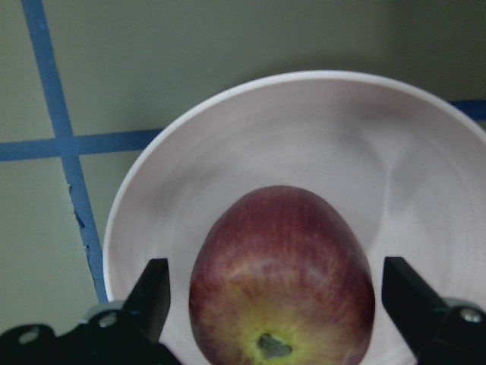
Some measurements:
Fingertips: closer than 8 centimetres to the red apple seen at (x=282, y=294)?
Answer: yes
